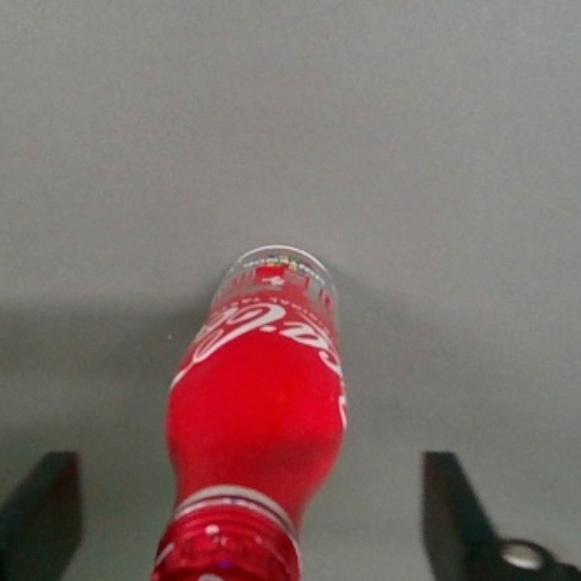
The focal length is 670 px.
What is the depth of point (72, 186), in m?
0.290
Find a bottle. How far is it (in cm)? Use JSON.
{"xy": [254, 423], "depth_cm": 15.7}
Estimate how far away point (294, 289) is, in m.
0.234
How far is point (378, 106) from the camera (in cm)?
28.2
